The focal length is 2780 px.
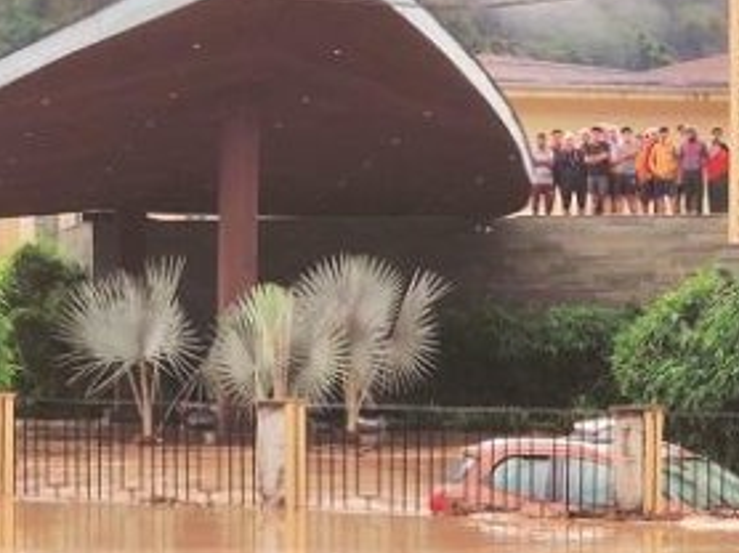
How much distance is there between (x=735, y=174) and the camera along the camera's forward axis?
2224cm

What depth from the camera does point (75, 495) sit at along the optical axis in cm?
2492

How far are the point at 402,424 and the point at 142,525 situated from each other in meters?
11.9

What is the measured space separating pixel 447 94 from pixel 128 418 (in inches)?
262

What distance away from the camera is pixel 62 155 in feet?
115

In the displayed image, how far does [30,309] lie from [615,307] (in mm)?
8246

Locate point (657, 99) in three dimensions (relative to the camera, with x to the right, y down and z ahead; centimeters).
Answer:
(524, -321, 5034)

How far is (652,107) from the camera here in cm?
5044

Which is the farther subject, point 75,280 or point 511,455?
point 75,280

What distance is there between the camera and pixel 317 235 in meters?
38.8

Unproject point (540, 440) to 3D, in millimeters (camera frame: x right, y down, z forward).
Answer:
(1345, 1281, 21827)

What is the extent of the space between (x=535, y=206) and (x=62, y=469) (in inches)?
491

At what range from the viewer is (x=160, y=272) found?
35161 mm

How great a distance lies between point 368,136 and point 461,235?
295 centimetres

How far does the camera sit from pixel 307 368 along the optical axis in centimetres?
3018

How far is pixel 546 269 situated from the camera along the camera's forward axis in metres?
36.9

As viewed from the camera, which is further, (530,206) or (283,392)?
(530,206)

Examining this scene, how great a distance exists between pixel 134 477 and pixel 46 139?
6834 mm

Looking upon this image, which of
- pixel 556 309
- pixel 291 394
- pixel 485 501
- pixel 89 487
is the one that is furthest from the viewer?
pixel 556 309

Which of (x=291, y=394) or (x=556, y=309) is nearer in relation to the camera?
(x=291, y=394)

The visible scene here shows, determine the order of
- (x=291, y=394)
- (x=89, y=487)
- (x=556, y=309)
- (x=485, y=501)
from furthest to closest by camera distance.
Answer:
(x=556, y=309)
(x=291, y=394)
(x=89, y=487)
(x=485, y=501)

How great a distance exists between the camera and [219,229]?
35.6 metres

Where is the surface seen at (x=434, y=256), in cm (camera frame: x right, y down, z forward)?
(89, -27, 3788)
